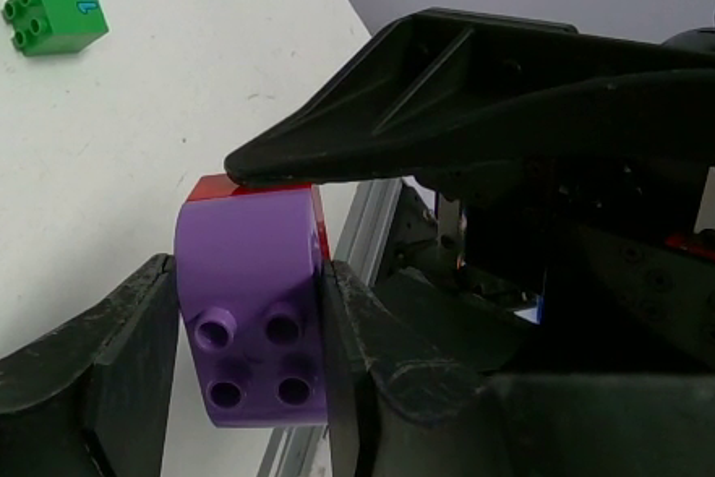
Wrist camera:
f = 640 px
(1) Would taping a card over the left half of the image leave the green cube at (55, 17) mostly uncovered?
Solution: No
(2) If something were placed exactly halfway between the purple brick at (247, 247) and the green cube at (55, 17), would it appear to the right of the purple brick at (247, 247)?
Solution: No
